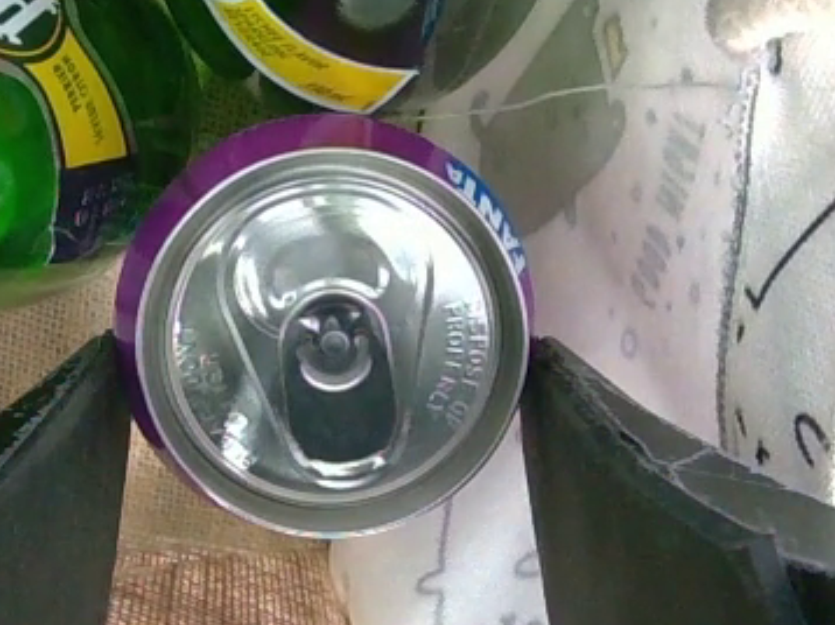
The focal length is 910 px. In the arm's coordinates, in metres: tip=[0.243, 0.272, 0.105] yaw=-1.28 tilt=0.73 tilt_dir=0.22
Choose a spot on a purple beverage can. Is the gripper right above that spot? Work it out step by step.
Purple beverage can: pixel (327, 288)
Where the gripper would land: (328, 369)
Offset right in the image ~ -0.001 m
Offset up in the image ~ 0.017 m
Image right, in the arm's axes = (cos(yaw), sin(yaw)) = (cos(-1.28), sin(-1.28)) = (0.287, -0.958)
Image up, in the arm's axes = (-sin(yaw), cos(yaw)) = (0.958, 0.287)
Move = offset right * image right + offset up * image up = -0.001 * (0.287, -0.958) + 0.017 * (0.958, 0.287) = (0.016, 0.006) m
Goal = tip + move = (0.243, 0.272) + (0.016, 0.006) = (0.259, 0.278) m
Length of the move = sqrt(0.016**2 + 0.006**2) = 0.017 m
Lined up (within 0.02 m)? 0.017 < 0.02, so yes
